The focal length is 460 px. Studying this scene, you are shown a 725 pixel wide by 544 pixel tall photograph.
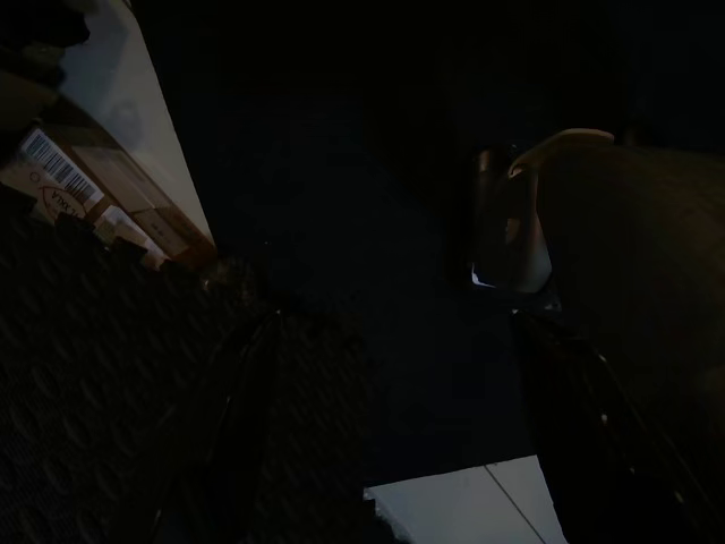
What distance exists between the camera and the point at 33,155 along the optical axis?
0.483 meters

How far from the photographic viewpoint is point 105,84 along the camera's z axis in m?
0.574

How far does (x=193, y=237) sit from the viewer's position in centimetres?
58.1

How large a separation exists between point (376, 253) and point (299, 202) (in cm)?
12.2

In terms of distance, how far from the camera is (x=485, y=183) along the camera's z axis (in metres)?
0.555

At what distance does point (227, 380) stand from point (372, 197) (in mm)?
528

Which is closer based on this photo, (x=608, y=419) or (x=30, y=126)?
(x=608, y=419)

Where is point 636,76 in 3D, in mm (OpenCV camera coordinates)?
(324, -235, 541)

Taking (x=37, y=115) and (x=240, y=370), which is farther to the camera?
(x=37, y=115)

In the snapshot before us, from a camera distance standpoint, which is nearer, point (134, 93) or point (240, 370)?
point (240, 370)

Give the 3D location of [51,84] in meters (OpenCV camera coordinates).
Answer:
(-0.397, -0.237, 0.563)

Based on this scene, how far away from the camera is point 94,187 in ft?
1.623

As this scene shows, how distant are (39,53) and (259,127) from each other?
0.872ft

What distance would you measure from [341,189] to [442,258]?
0.166 metres

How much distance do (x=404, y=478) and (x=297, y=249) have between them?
437 mm

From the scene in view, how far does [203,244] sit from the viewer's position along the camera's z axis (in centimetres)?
59.4

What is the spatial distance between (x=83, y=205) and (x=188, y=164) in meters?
0.146

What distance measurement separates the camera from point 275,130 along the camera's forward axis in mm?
570

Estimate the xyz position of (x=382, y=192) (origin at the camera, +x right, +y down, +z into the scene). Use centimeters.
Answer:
(2.1, -10.4, 59.0)

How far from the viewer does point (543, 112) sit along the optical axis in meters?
0.549

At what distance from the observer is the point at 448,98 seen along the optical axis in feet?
1.799
